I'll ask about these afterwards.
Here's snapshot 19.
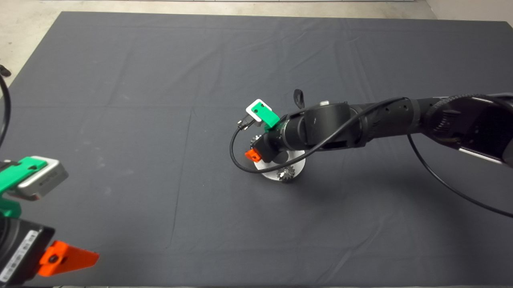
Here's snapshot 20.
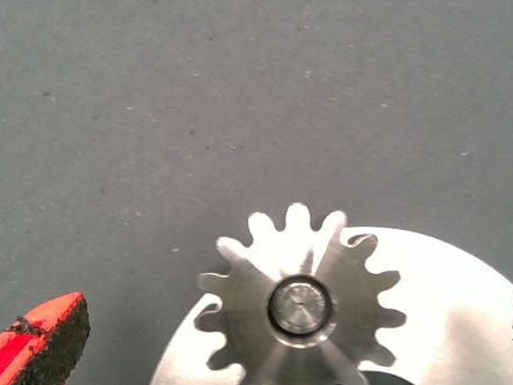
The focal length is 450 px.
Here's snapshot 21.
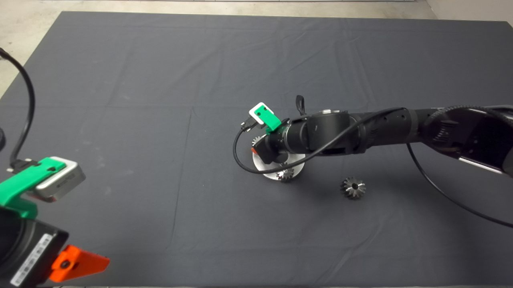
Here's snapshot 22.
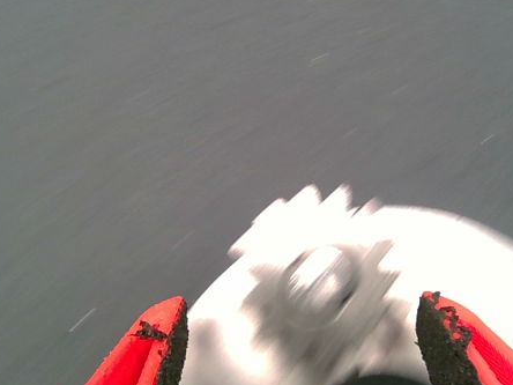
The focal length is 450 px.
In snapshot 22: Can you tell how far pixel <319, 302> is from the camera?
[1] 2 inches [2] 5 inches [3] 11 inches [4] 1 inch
2

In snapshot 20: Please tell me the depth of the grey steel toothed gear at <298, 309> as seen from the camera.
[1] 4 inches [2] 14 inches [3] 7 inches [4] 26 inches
1

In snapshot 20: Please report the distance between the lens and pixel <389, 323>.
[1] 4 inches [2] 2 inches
1

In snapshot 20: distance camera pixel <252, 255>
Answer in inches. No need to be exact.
4 inches.

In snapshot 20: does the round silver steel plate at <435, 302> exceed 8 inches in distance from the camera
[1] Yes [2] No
2

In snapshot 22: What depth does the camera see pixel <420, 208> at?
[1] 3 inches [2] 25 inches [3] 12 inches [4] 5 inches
4

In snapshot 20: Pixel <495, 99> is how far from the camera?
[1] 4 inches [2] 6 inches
2

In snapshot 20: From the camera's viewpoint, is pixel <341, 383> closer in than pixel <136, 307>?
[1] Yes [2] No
1

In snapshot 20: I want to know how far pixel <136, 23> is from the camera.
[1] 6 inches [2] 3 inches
1

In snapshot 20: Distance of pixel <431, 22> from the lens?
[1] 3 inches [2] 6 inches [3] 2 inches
2

